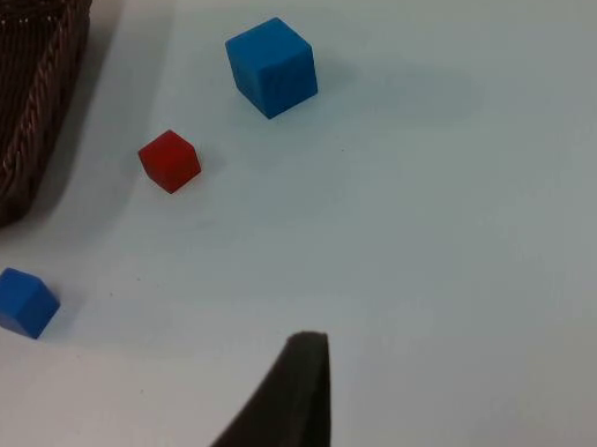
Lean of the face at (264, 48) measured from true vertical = 90°
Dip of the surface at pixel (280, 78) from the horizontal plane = 89°
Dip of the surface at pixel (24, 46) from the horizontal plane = 0°
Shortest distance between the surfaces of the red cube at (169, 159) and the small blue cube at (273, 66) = 66 millimeters
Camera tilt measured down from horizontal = 52°
